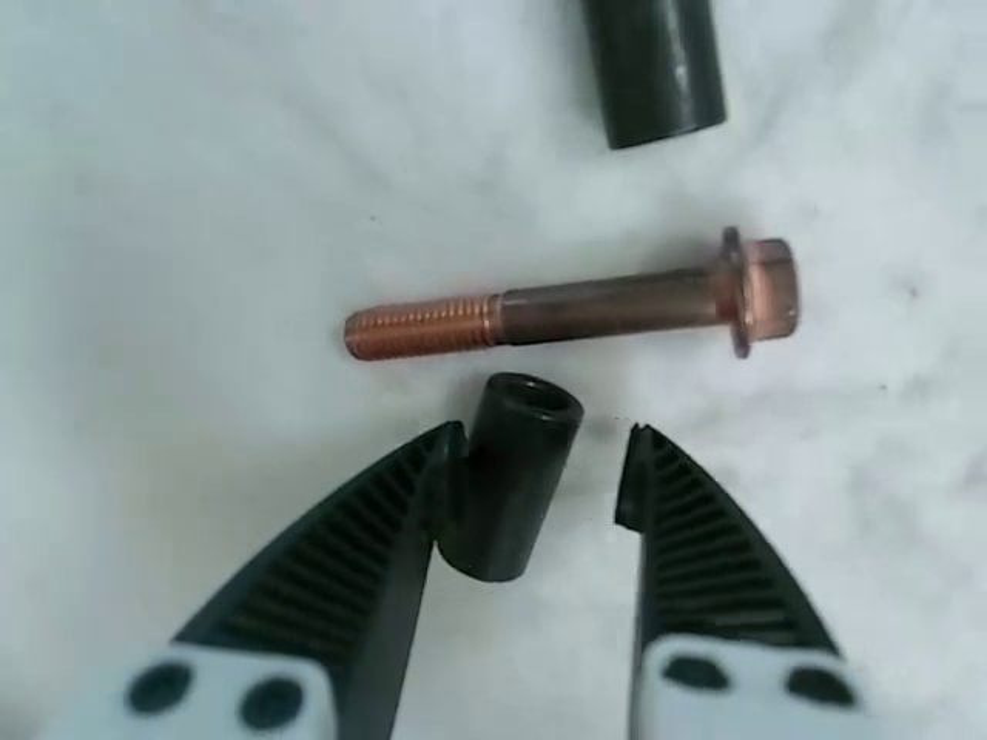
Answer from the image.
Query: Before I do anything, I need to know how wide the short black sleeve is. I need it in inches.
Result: 0.7 in
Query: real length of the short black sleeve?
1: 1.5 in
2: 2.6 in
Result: 1
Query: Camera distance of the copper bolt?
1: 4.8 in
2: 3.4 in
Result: 1
